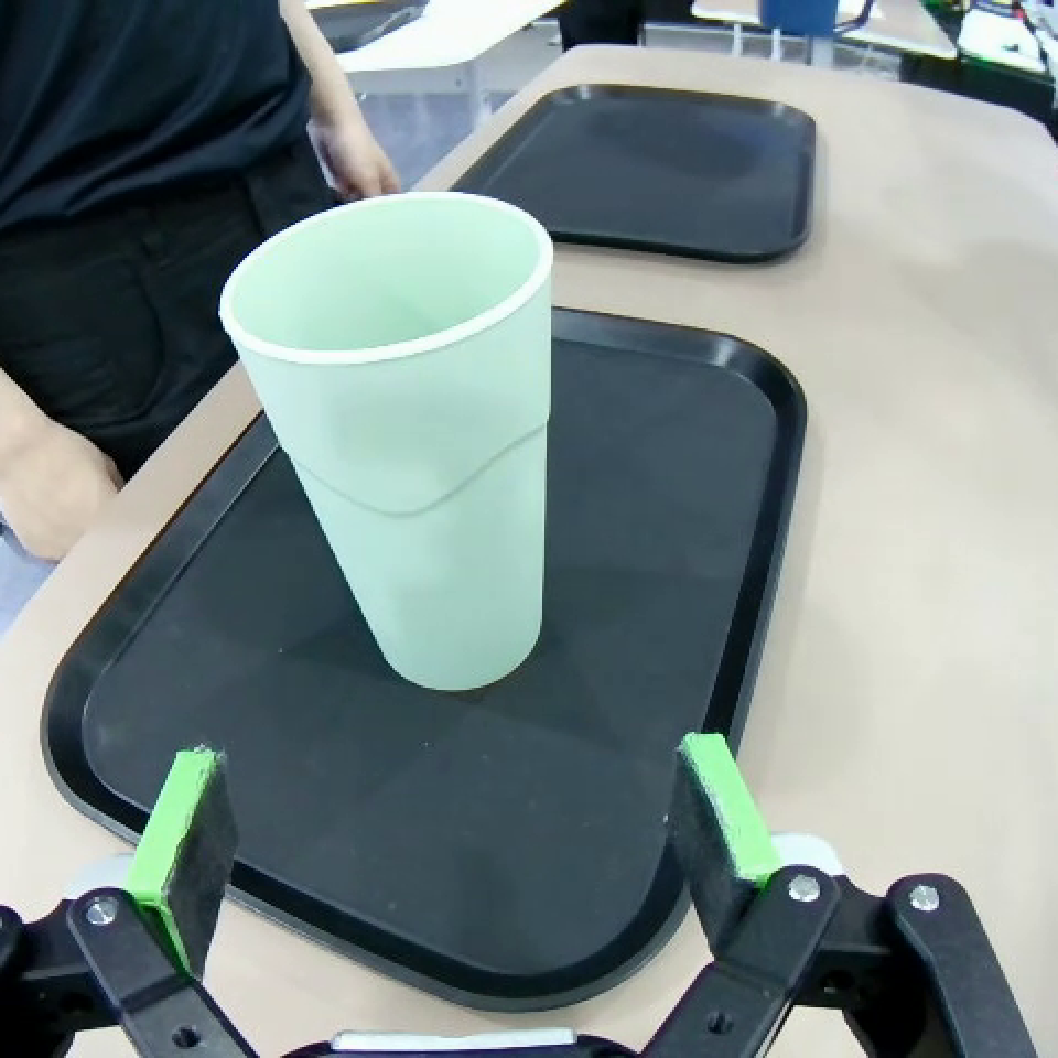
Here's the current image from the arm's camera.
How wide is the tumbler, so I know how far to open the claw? ~7.4cm
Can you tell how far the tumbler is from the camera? ~19.1cm
